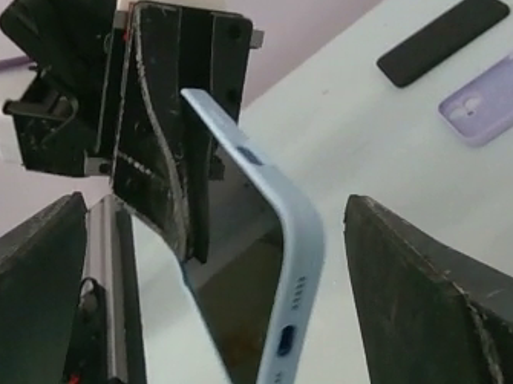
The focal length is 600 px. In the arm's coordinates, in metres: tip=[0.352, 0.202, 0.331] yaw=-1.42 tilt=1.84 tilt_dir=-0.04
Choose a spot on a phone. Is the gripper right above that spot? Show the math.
Phone: at (254, 286)
Going straight down, the gripper lands at: (282, 279)
Error right in the image ≈ -0.013 m
Error up in the image ≈ 0.010 m
Image right, in the arm's axes = (cos(yaw), sin(yaw)) = (cos(-1.42), sin(-1.42)) = (0.150, -0.989)
Image up, in the arm's axes = (-sin(yaw), cos(yaw)) = (0.989, 0.150)
Move = error right × image right + error up × image up = -0.013 × (0.150, -0.989) + 0.010 × (0.989, 0.150) = (0.008, 0.014) m
Goal = tip + move = (0.352, 0.202) + (0.008, 0.014) = (0.360, 0.216) m
Distance to move = √(0.008² + 0.014²) = 0.016 m
Lined up (within 0.02 m)? 0.016 < 0.02, so yes
